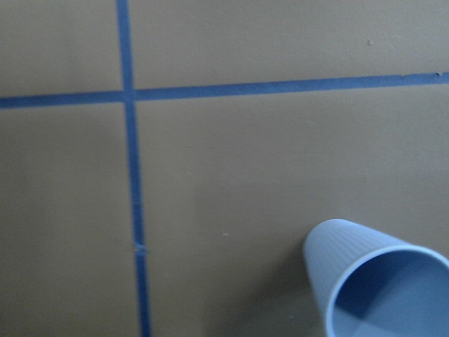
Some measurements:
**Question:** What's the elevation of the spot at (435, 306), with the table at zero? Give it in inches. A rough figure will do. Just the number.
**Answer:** 3

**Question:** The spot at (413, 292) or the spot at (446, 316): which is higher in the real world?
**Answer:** spot at (446, 316)

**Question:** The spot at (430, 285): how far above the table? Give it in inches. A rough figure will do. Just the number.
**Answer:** 3

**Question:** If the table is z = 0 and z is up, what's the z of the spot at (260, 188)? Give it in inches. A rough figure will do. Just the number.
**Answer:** 0

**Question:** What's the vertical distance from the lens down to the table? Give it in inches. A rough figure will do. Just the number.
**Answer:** 11

